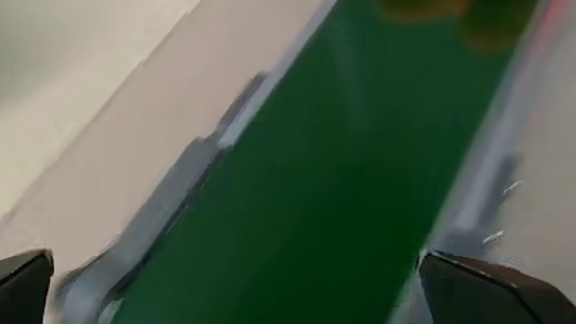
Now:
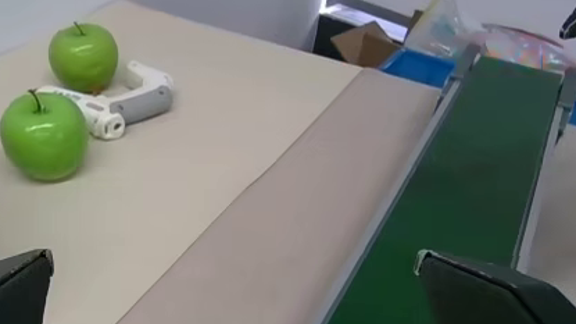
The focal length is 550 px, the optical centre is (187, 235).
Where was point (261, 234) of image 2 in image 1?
out of view
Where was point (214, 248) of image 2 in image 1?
out of view
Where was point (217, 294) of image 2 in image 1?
[250, 15]
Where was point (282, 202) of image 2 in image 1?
out of view
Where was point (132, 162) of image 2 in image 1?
out of view
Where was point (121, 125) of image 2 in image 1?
out of view
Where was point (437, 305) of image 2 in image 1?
on the gripper
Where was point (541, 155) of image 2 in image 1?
out of view
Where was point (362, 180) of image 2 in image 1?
out of view
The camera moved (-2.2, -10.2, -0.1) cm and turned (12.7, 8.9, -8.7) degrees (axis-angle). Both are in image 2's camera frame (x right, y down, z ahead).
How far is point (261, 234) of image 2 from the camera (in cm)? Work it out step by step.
Match in image 1: out of view, so can't triangulate
Depth ~ 44.3 cm
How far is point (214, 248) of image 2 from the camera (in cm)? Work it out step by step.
Match in image 1: out of view, so can't triangulate
Depth ~ 43.0 cm
